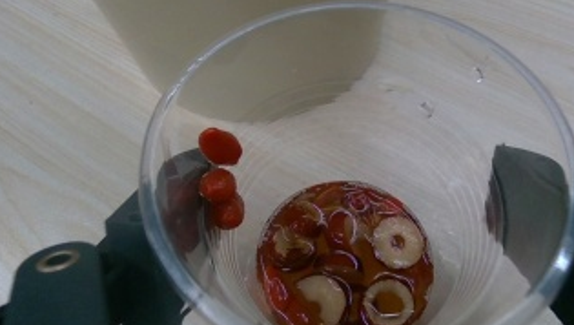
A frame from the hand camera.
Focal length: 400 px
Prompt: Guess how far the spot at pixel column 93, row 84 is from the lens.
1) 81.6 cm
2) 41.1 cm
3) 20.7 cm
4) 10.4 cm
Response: 3

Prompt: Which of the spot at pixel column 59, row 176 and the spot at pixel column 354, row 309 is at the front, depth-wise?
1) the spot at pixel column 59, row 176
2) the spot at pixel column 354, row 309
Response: 2

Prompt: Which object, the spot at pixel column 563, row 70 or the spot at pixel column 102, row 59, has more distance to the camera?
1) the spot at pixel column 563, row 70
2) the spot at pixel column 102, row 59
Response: 2

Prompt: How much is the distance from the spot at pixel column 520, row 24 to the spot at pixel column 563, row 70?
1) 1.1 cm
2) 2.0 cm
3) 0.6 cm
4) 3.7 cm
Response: 4

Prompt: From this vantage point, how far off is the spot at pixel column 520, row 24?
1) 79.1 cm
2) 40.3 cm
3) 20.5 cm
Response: 3

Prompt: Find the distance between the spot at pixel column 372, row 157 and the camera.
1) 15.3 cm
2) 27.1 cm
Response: 1

